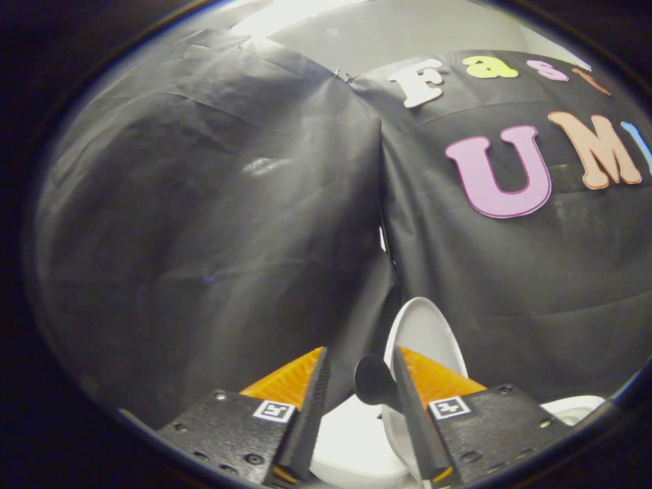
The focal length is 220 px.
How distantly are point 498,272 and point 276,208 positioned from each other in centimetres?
53.9

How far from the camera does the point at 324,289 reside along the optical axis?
39.2 cm

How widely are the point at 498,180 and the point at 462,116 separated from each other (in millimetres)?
321

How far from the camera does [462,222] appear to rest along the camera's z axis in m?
0.509

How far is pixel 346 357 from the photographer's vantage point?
361 millimetres

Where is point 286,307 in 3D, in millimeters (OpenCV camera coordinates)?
(-67, 114, 337)

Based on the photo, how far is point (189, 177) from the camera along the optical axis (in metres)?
0.320

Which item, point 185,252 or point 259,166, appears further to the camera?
point 259,166

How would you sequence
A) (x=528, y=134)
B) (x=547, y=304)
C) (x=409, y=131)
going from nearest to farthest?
(x=547, y=304)
(x=528, y=134)
(x=409, y=131)

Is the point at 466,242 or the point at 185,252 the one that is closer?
the point at 185,252

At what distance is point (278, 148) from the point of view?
0.461m

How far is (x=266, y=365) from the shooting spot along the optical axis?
0.926ft

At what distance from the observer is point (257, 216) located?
375 mm

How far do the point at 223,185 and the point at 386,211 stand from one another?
0.452 m

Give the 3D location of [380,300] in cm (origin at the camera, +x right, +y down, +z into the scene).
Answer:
(11.9, 14.4, 46.3)

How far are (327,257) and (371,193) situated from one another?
27.5 centimetres

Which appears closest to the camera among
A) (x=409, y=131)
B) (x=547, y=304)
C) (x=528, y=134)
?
(x=547, y=304)

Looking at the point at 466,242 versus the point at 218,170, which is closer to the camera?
the point at 218,170

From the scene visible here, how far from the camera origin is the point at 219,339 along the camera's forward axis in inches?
10.70

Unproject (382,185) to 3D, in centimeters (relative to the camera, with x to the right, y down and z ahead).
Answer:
(17.3, -21.7, 65.1)

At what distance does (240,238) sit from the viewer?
348 millimetres

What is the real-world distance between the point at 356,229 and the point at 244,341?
0.352 metres

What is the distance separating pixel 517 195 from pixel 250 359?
72.4 cm
